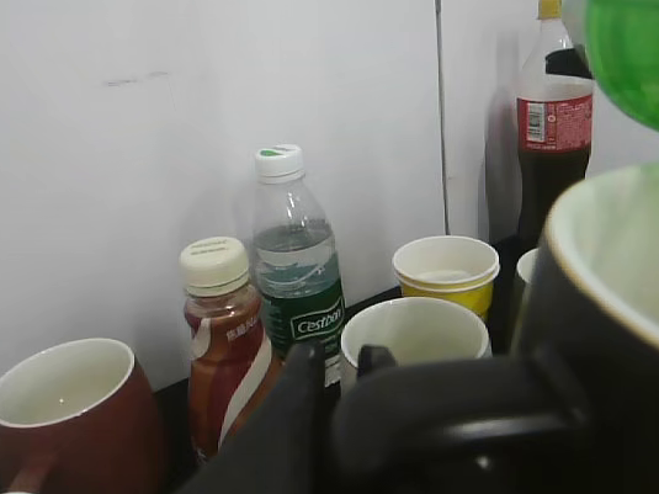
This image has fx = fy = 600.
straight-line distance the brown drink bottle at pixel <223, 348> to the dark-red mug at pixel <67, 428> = 4 inches
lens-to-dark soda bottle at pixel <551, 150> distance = 20 inches
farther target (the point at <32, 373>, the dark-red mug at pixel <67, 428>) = the point at <32, 373>
